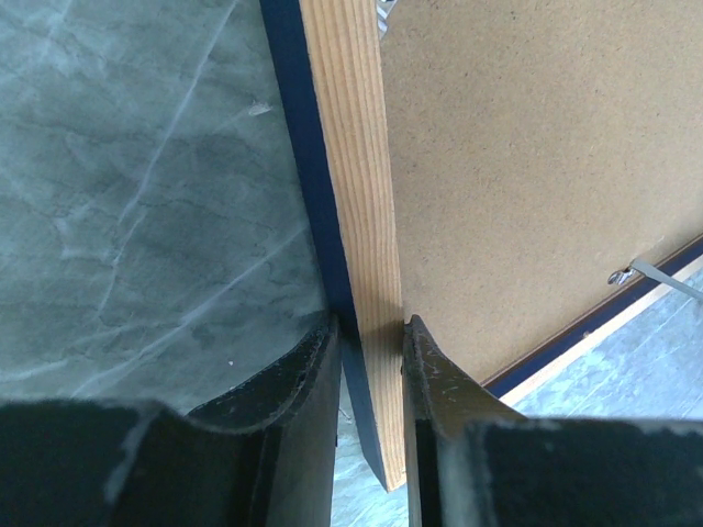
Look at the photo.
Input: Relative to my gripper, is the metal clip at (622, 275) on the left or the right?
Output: right
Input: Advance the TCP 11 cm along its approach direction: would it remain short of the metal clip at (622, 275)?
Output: no
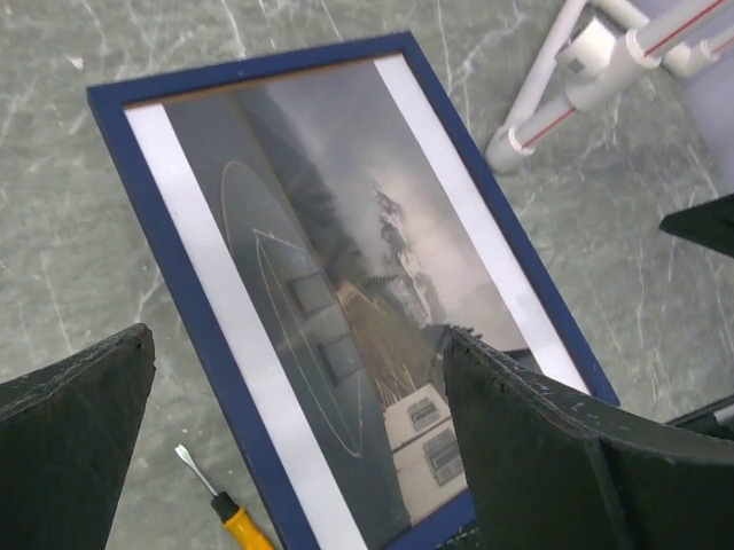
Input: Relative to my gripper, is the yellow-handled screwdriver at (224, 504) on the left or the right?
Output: left
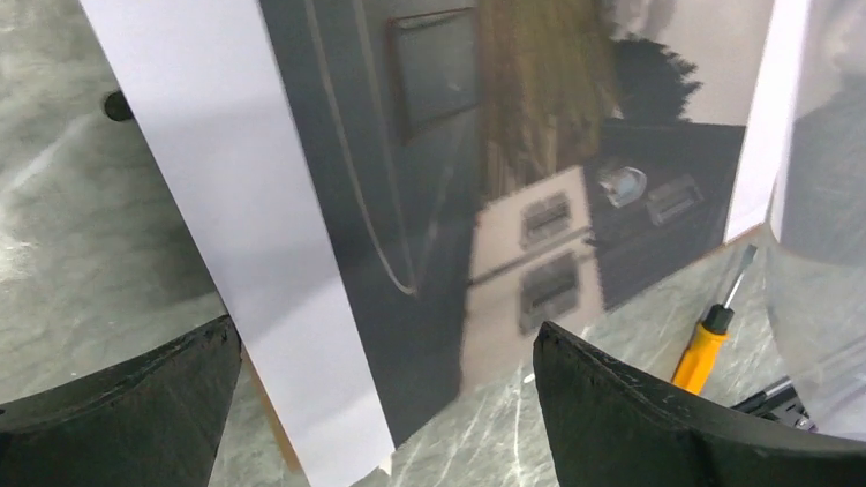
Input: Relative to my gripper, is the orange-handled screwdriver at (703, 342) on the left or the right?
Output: right
